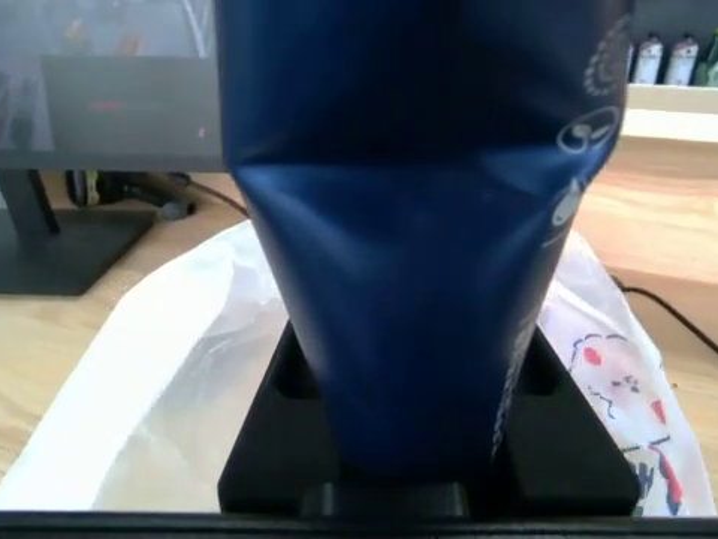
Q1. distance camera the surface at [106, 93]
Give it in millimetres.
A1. Close to 448 mm.

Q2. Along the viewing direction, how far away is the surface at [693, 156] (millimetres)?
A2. The depth is 418 mm.

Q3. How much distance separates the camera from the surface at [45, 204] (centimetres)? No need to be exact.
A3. The depth is 54 cm.

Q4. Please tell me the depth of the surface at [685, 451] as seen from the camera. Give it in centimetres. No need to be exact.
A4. Close to 22 cm.

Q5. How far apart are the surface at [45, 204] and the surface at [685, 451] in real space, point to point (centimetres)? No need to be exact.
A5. My estimate is 60 cm.

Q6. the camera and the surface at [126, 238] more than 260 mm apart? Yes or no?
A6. yes

